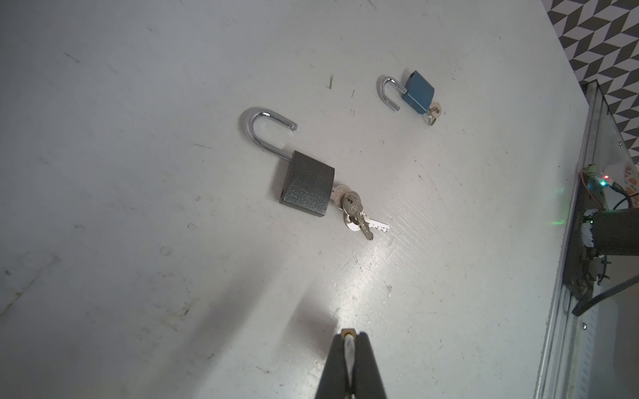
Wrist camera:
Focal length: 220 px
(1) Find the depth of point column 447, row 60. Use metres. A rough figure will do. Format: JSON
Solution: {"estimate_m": 0.23}
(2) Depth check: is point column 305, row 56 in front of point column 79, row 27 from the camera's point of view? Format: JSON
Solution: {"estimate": false}
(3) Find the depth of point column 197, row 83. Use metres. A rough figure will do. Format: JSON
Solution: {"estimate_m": 0.12}
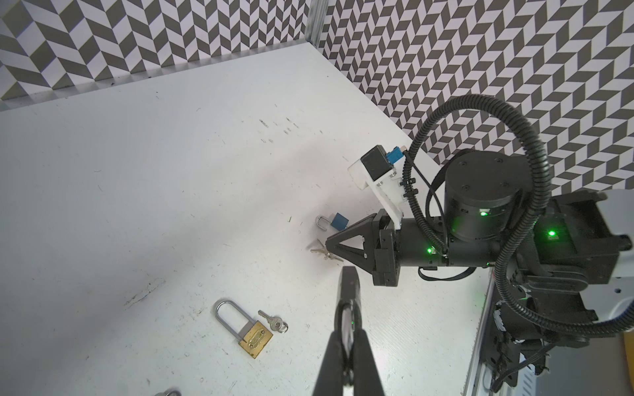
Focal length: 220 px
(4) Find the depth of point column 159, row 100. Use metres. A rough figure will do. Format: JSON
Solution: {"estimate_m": 0.36}
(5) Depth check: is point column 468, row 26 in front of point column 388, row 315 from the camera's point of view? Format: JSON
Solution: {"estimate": false}
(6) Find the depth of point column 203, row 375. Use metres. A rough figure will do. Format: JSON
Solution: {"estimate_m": 0.24}
